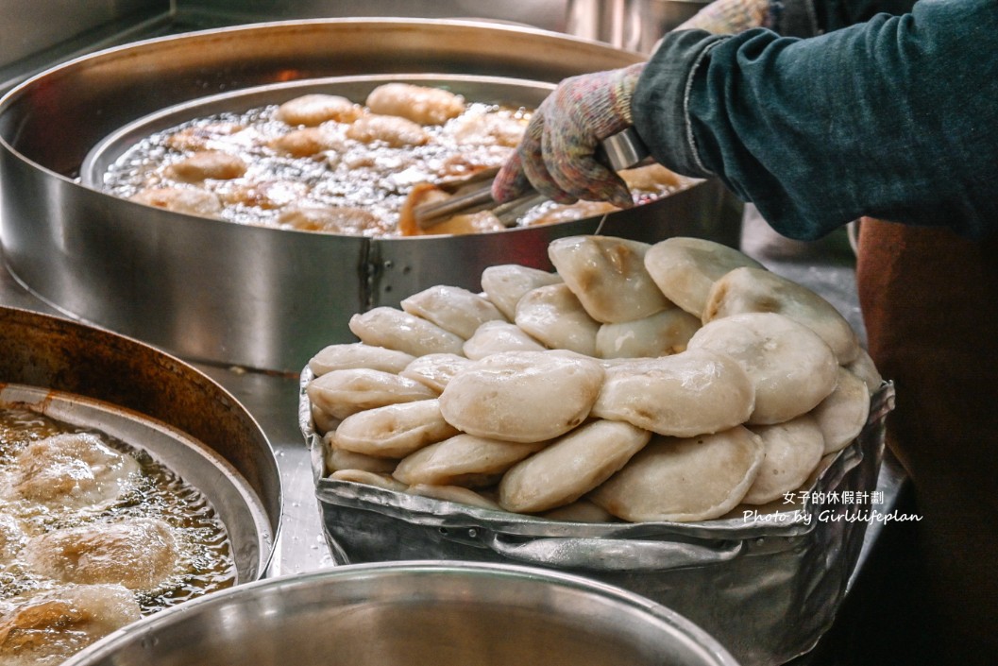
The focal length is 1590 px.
Q: please estimate depth for the fried meat dumpling located at 684,477
In mm, please.
A: 789
Q: What's the z-distance of the colorful knitted glove located at 572,141 from the camera, in mm?
A: 1058
Q: I need the actual distance from the colorful knitted glove located at 572,141 to the stack of white dumplings located at 598,387, not the on-screen one. In mm, please.
A: 297
Q: The metal tongs located at 514,209 is how far from the camera, in mm?
A: 1275
Q: Estimate how far from the lens the spot at pixel 834,196 is. In mm, please.
A: 944
Q: Distance from camera: which is greater, the spot at pixel 934,129 or the spot at pixel 392,265?
A: spot at pixel 392,265
Q: Which of the spot at pixel 404,282 or the dumpling in oil located at 108,555 is the shorter distance from the camera?
A: dumpling in oil located at 108,555
